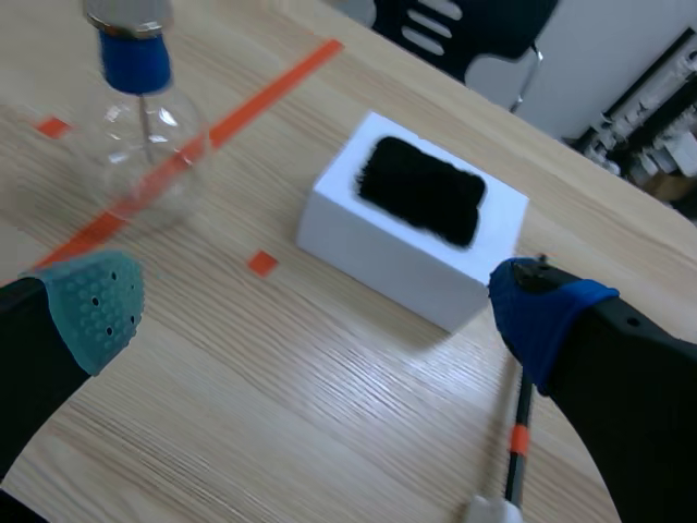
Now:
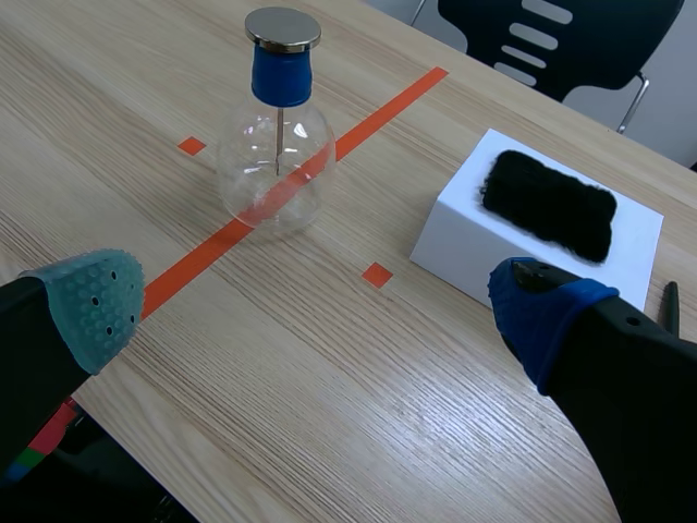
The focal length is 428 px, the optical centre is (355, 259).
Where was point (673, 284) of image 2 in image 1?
[544, 257]
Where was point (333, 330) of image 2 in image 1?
[216, 324]
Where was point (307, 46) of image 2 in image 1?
[159, 31]
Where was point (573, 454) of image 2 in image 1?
[447, 423]
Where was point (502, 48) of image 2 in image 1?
[409, 14]
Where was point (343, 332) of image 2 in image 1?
[226, 326]
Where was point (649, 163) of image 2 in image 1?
[532, 141]
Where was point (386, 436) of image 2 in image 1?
[269, 425]
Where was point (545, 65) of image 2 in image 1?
[450, 35]
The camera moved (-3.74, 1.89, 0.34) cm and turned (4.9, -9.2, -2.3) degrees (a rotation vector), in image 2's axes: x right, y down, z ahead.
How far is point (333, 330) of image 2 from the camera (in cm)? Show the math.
Match in image 1: (216, 324)
Lens distortion: small
Corrected for the turn = (216, 324) rotated by (-4.9, 9.2, 2.3) degrees = (284, 355)
Shift in x = 284 - 333 = -49 px
Pixels from centre = 284 - 355 = -71 px
Depth = (focal length * move right - pixels from centre * move ahead) / shift = (428 * (-3.74) - (-71) * 0.34) / (-49) = (-1600.72 - (-24.14)) / (-49) = -1576.58 / (-49) = 32.2 cm
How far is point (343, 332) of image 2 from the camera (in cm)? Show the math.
Match in image 1: (226, 326)
Lens distortion: small
Corrected for the turn = (226, 326) rotated by (-4.9, 9.2, 2.3) degrees = (293, 357)
Shift in x = 293 - 343 = -50 px
Pixels from centre = 293 - 355 = -62 px
Depth = (focal length * move right - pixels from centre * move ahead) / shift = (428 * (-3.74) - (-62) * 0.34) / (-50) = (-1600.72 - (-21.08)) / (-50) = -1579.64 / (-50) = 31.6 cm
